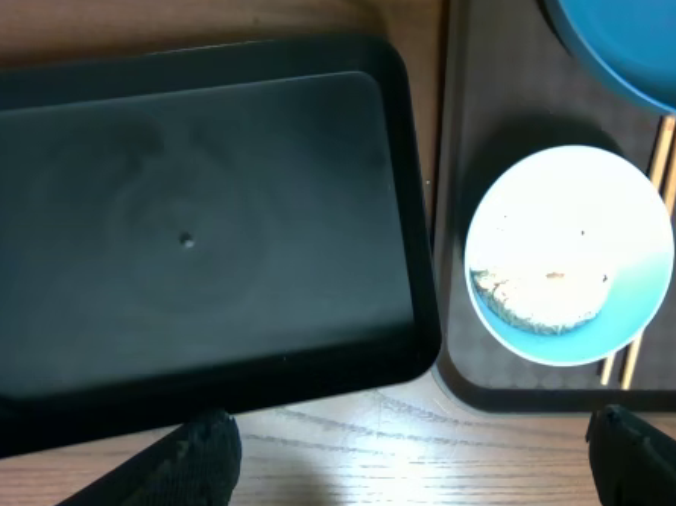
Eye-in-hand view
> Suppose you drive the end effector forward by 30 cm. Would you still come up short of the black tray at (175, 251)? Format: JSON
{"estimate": false}
